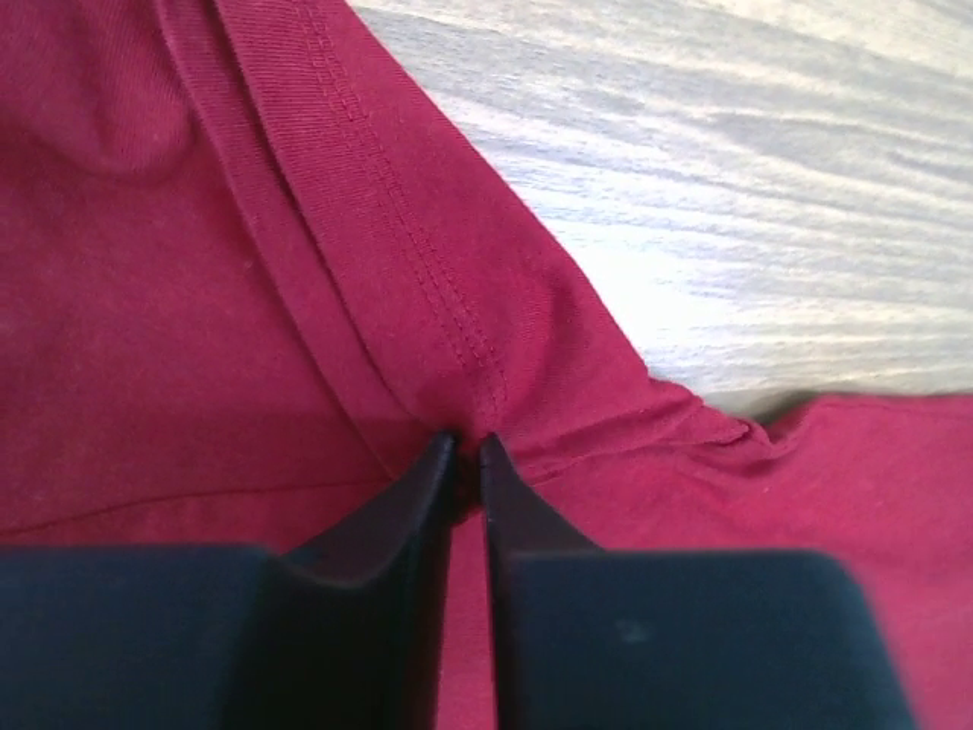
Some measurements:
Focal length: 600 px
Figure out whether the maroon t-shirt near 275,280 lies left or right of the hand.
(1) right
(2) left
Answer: (2) left
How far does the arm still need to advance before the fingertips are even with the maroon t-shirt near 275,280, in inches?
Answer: 0.6 inches
